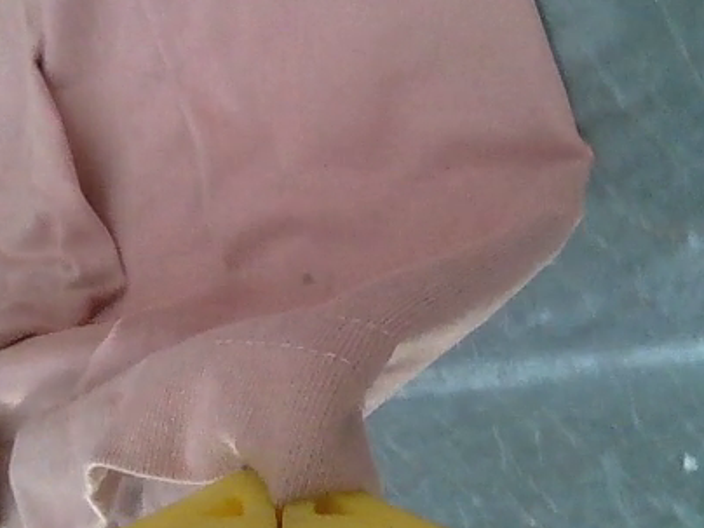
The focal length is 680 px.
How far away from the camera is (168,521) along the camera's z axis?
75 mm

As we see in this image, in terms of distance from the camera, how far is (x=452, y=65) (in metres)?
0.18

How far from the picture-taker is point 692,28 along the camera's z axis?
0.17 meters

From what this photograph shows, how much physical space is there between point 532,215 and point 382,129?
0.05 m

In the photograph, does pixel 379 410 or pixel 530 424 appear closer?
pixel 530 424

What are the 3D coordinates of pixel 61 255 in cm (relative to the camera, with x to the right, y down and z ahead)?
(-10.8, -0.3, 24.5)

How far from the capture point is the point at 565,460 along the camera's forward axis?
0.21 meters

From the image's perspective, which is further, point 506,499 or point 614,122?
point 506,499

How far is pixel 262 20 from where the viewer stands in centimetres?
20.0

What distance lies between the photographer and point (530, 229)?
18.0 cm

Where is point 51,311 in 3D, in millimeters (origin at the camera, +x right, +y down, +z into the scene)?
(-113, 18, 245)

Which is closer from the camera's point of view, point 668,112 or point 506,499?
point 668,112

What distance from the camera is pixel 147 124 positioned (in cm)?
22.8

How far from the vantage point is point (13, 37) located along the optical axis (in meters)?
0.23

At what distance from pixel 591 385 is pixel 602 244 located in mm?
42

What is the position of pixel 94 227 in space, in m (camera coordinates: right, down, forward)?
(-0.095, -0.014, 0.244)

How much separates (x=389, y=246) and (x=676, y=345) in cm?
8.1

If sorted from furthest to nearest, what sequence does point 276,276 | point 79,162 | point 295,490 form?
point 79,162 > point 276,276 > point 295,490

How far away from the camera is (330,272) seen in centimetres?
21.3

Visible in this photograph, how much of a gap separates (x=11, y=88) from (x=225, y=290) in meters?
0.11

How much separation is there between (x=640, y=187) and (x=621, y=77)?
1.11 inches

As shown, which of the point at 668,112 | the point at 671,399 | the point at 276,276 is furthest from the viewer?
the point at 276,276
